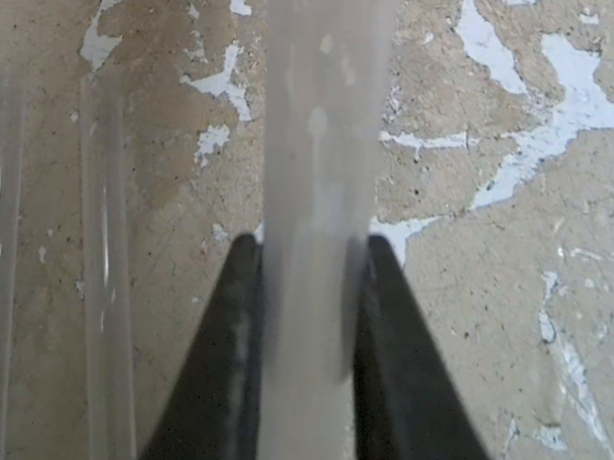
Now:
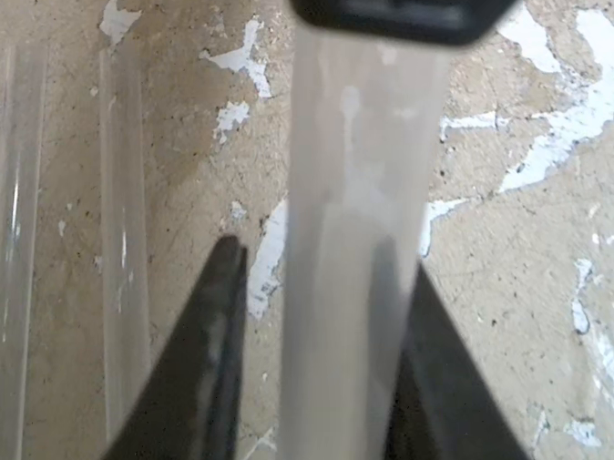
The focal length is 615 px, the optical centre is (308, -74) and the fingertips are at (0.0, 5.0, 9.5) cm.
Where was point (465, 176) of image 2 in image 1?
[438, 194]
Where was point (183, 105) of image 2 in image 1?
[164, 129]
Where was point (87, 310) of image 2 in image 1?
[68, 335]
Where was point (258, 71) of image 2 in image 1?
[238, 95]
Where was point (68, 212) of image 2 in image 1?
[49, 238]
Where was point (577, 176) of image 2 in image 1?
[543, 192]
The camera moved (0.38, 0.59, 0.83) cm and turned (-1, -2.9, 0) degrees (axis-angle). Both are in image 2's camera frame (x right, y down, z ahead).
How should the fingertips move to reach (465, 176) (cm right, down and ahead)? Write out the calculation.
Same point in image 1: (438, 194)
Lens distortion: small
Without the rotation = (438, 194) rotated by (1, 2.9, 0) degrees = (470, 184)
Disparity in y = 184 - 176 = 8 px, too small to triangulate
Depth ~ 19.5 cm
Right of the camera ~ 5.0 cm
Down from the camera ~ 7.4 cm
Offset = (right, down, depth) - fingertips = (5.0, 7.4, 19.5) - (0.0, 5.0, 9.5) = (5.0, 2.4, 10.0) cm
Between the fingers? no
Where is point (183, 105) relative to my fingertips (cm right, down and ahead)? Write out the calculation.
Same point in image 1: (164, 129)
Lens distortion: small
Without the rotation = (164, 129) rotated by (1, 2.9, 0) degrees = (197, 115)
Disparity in x = 197 - 183 = 14 px
Pixels from centre = 197 - 308 = -111 px
Depth = (focal length * move right - pixels from centre * move ahead) / disparity = (615 * 0.38 - (-111) * 0.83) / 14 = (233.7 - (-92.13)) / 14 = 325.83 / 14 = 23.3 cm
Right of the camera ~ -4.8 cm
Down from the camera ~ 6.3 cm
Offset = (right, down, depth) - fingertips = (-4.8, 6.3, 23.3) - (0.0, 5.0, 9.5) = (-4.8, 1.3, 13.8) cm
Between the fingers? no
